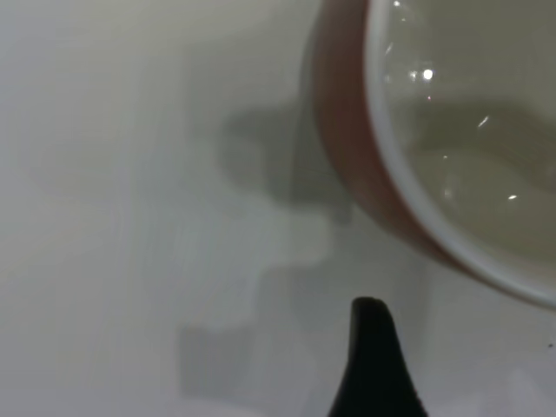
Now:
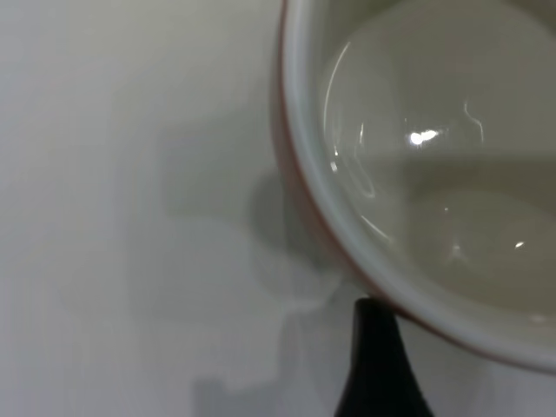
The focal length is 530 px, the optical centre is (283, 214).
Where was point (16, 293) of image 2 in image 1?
out of view
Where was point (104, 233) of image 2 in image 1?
out of view
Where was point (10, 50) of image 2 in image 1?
out of view
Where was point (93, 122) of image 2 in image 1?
out of view
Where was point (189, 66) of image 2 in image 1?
out of view
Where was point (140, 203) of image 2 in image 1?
out of view
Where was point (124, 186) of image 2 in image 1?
out of view
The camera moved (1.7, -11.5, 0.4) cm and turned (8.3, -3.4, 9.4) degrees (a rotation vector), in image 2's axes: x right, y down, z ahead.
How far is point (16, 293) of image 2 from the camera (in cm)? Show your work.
Same point in image 1: out of view, so can't triangulate
Depth ≈ 18.8 cm
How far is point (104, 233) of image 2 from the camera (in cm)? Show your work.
Same point in image 1: out of view, so can't triangulate
Depth ≈ 18.3 cm
